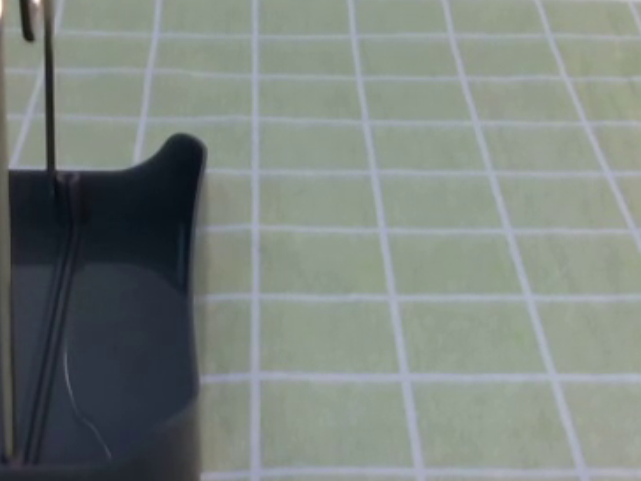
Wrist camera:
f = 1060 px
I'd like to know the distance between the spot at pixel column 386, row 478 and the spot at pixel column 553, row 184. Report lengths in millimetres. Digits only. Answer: 194
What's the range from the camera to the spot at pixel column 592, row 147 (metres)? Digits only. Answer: 0.509
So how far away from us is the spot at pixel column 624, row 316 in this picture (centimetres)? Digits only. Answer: 41.2
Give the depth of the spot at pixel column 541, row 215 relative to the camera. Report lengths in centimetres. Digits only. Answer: 46.1
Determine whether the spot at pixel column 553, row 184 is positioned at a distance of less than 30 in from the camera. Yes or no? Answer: Yes.
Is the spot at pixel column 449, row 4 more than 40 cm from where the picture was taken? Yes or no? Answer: Yes.
